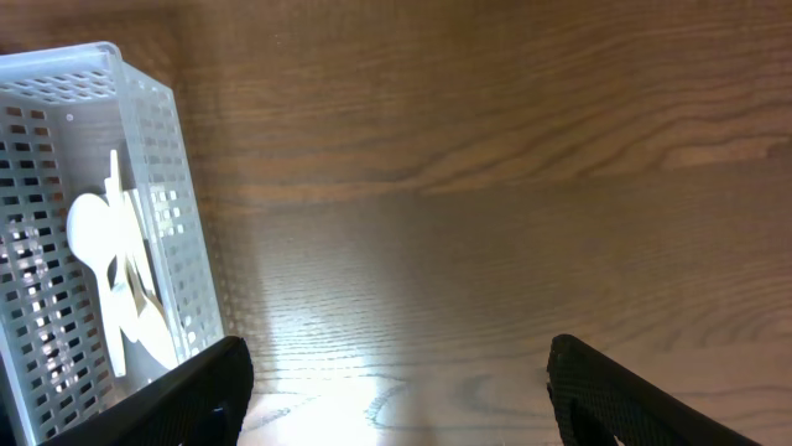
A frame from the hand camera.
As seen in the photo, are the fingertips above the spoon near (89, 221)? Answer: No.
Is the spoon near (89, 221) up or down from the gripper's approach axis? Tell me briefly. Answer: You'd move down.
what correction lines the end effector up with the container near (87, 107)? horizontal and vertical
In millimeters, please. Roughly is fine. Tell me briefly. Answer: Translate 263 millimeters left and 19 millimeters up.
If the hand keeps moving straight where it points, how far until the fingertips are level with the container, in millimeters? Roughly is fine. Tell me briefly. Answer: Looks like 276 millimeters.
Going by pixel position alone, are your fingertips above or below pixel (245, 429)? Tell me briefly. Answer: The fingertips appear above pixel (245, 429) in the picture.
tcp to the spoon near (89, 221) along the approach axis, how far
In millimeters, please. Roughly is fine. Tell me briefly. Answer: Roughly 238 millimeters.
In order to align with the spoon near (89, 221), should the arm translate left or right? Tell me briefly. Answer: The spoon near (89, 221)? left.
